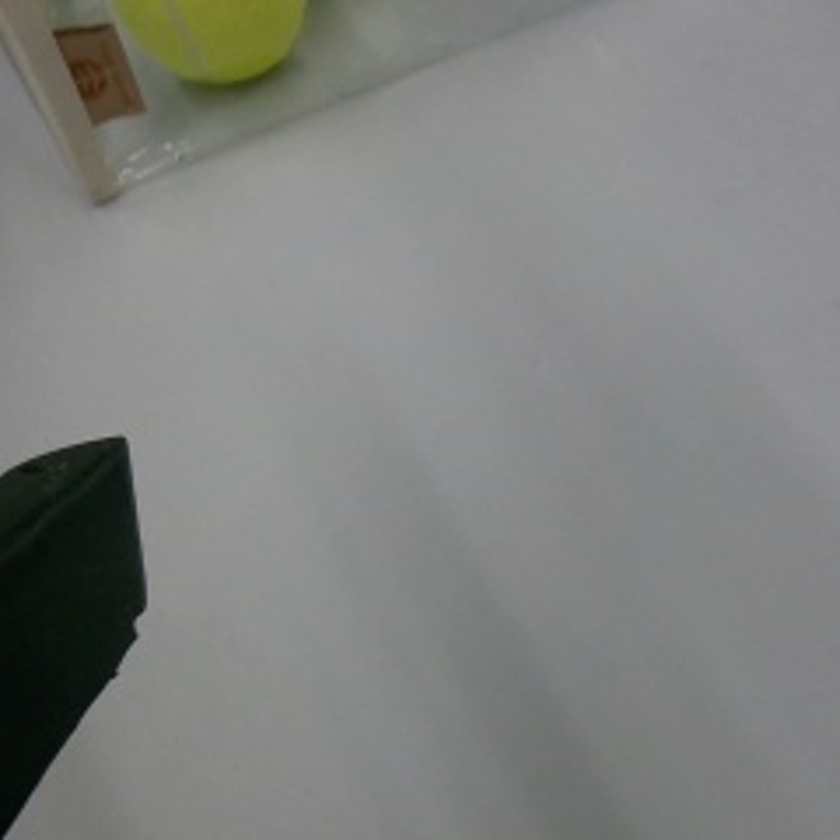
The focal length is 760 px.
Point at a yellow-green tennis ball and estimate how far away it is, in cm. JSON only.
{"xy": [215, 40], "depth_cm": 25.3}
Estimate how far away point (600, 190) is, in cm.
27.2
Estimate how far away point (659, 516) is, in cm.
22.8
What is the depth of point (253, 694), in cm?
20.9
